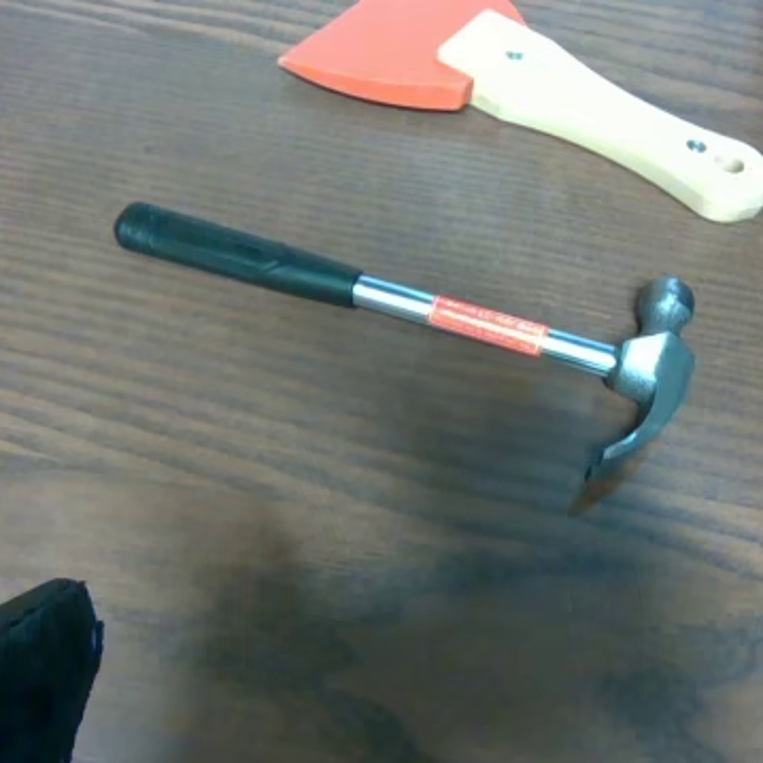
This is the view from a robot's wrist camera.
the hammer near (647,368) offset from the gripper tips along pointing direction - 4 inches.
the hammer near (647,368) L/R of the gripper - Right.
